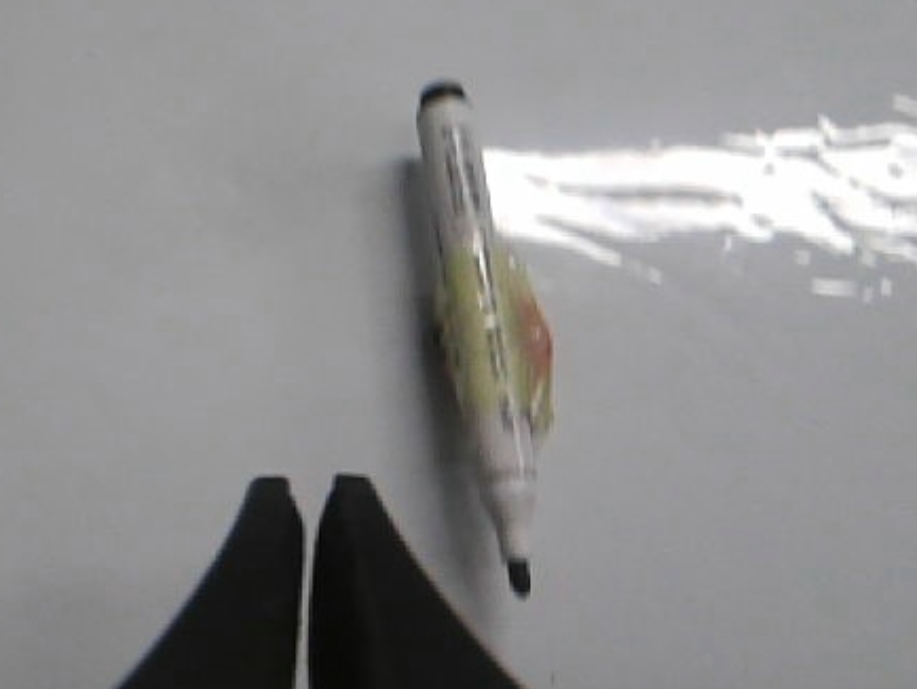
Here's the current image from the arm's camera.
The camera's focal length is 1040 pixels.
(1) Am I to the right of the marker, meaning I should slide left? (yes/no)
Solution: No.
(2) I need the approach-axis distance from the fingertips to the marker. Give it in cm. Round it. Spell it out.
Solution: Fourteen centimetres.
